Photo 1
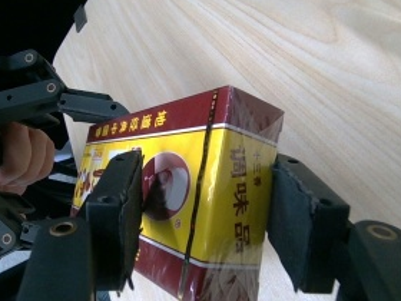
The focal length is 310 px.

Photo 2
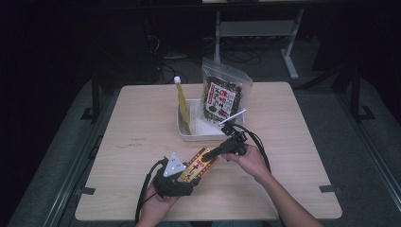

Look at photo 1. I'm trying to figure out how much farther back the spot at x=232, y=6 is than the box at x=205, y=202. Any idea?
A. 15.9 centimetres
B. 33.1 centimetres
A. 15.9 centimetres
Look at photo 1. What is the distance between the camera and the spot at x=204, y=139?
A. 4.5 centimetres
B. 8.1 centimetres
B. 8.1 centimetres
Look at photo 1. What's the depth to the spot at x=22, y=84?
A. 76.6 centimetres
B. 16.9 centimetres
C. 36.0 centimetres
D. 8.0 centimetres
B. 16.9 centimetres
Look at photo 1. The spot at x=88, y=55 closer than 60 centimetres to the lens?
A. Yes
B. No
A. Yes
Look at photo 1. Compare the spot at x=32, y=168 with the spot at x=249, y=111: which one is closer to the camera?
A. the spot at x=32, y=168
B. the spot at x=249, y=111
B. the spot at x=249, y=111
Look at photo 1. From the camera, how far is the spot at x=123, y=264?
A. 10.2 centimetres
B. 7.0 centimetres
B. 7.0 centimetres
